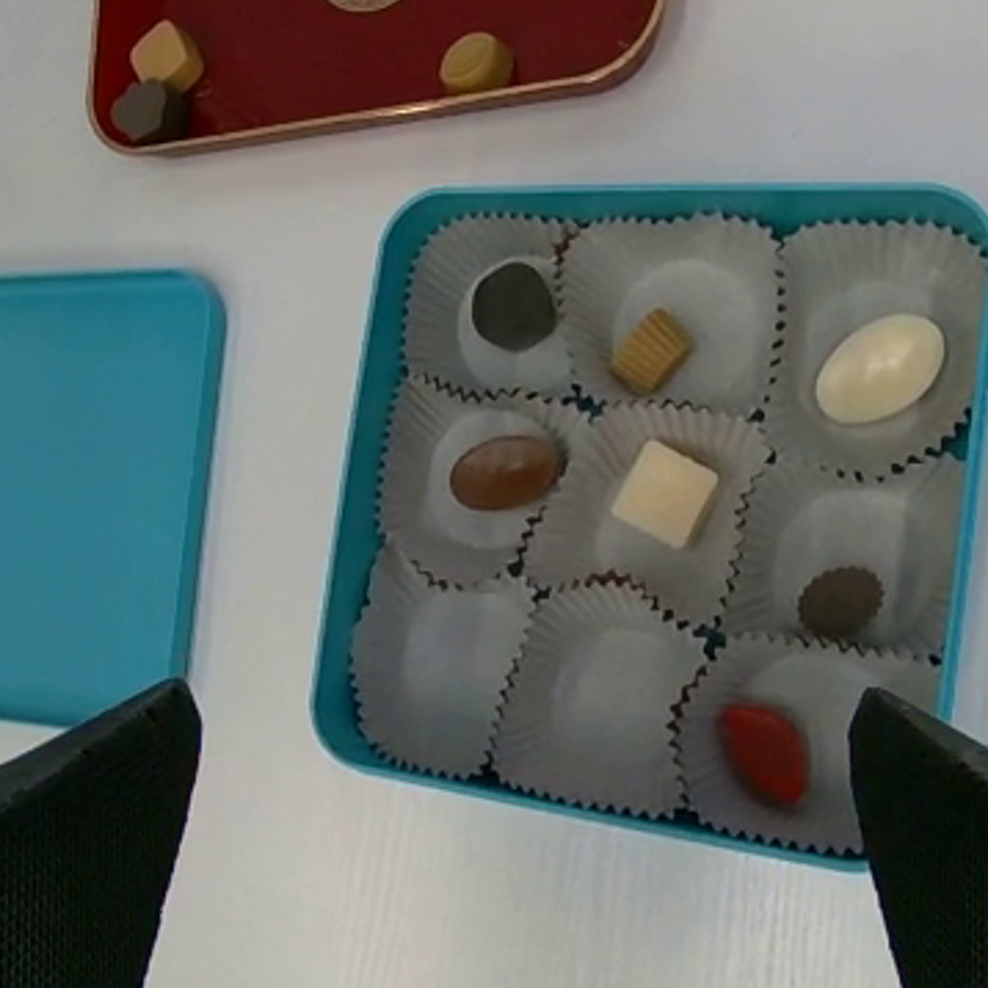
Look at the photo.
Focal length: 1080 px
the teal tray located at (785, 205) horizontal side vs hand	right
remaining end effector advance to the red tray located at (324, 17)	35.6 centimetres
the red tray located at (324, 17) sideways correction	left 8.3 centimetres
